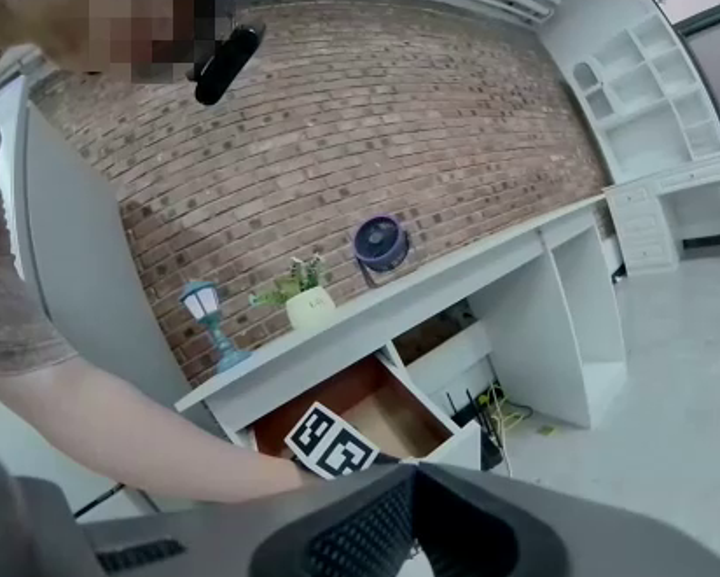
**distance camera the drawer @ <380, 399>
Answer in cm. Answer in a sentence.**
That's 52.6cm.

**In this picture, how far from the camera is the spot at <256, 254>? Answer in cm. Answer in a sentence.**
The camera is 95.7cm from the spot at <256, 254>.

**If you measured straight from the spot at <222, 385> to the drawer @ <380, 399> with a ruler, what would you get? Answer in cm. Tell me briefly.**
~31.3cm

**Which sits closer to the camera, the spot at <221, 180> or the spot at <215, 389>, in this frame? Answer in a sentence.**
The spot at <215, 389> is closer.

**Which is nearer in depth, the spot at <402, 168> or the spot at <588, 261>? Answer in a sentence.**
I'd say the spot at <588, 261>.

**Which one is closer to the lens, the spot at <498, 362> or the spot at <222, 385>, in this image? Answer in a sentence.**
The spot at <222, 385> is nearer.

